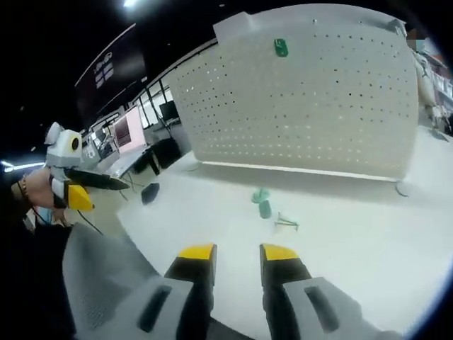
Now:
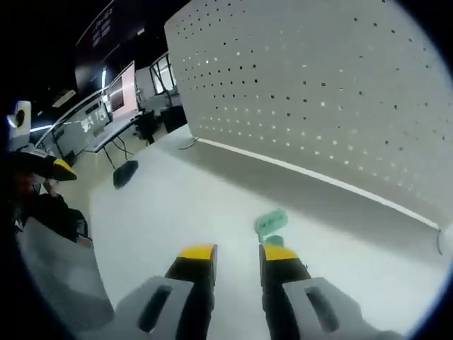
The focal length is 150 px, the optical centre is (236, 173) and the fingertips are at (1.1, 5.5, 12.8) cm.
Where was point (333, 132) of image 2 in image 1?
[308, 138]
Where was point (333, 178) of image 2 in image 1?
[313, 169]
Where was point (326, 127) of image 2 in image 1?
[303, 135]
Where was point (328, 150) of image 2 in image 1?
[306, 152]
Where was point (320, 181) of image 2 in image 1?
[304, 173]
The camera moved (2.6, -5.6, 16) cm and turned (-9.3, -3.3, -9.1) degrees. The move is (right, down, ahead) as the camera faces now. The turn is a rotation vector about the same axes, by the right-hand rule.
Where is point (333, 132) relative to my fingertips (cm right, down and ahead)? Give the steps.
Same point in image 1: (308, 138)
Lens distortion: too large to triangulate
Depth by eye ≈ 17.3 cm
Right of the camera ≈ 13.7 cm
Down from the camera ≈ -5.8 cm
Offset = (right, down, depth) - fingertips = (13.7, -5.8, 17.3) - (1.1, 5.5, 12.8) = (12.6, -11.3, 4.5) cm
If I closed now, would that point be between the fingertips? no
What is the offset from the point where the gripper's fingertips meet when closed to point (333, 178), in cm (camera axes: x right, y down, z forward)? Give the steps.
Same point in image 1: (313, 169)
Lens distortion: too large to triangulate
Depth by eye ≈ 21.1 cm
Right of the camera ≈ 16.2 cm
Down from the camera ≈ 0.7 cm
Offset = (right, down, depth) - fingertips = (16.2, 0.7, 21.1) - (1.1, 5.5, 12.8) = (15.1, -4.8, 8.3) cm
If I closed now, would that point be between the fingertips? no
